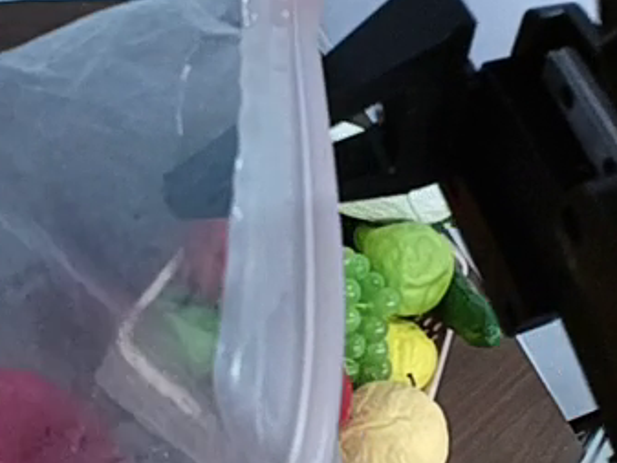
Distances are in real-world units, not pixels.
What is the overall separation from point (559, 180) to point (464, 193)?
37 millimetres

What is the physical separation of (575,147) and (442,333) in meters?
0.369

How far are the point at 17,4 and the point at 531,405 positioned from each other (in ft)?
2.235

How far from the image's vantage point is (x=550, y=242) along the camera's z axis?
0.469 feet

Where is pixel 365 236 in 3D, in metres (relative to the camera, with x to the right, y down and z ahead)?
(0.041, 0.004, 0.441)

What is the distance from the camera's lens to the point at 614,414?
11.8cm

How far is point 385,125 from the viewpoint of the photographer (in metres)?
0.160

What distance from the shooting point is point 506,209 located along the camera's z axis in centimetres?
15.5

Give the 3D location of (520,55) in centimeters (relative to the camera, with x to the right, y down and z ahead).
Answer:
(5.2, -4.2, 13.9)

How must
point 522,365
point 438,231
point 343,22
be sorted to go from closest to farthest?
point 438,231 < point 522,365 < point 343,22

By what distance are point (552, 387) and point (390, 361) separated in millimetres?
424

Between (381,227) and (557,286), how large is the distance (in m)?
0.302

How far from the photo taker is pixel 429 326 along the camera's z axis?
0.497 meters

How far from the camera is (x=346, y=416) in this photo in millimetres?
349

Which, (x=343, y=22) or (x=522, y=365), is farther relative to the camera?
(x=343, y=22)

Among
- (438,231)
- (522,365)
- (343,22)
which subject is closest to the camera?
(438,231)

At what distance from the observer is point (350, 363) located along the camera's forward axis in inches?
15.14

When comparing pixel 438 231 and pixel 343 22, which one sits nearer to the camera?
pixel 438 231

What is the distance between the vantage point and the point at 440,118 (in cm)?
15.3

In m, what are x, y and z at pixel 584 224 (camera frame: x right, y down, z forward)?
(0.053, -0.001, 0.111)

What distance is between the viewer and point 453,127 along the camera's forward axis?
159 mm

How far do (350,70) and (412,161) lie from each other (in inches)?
1.73

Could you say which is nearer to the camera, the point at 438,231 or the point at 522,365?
the point at 438,231
